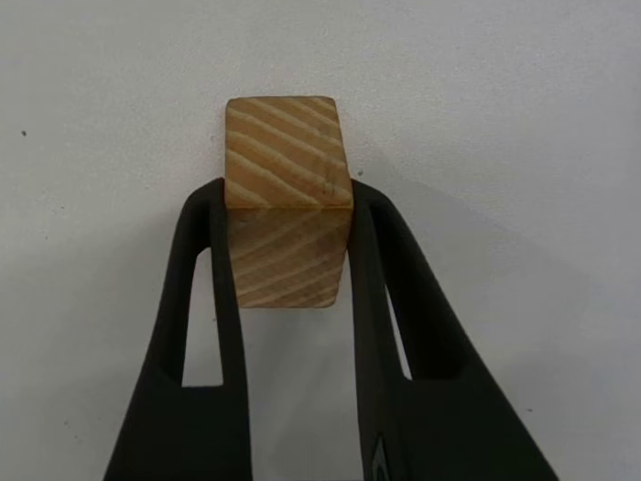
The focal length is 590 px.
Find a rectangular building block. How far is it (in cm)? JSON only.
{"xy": [287, 173], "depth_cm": 11.5}
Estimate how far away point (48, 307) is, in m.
0.145
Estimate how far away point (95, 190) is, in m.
0.143
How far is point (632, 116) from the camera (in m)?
0.134
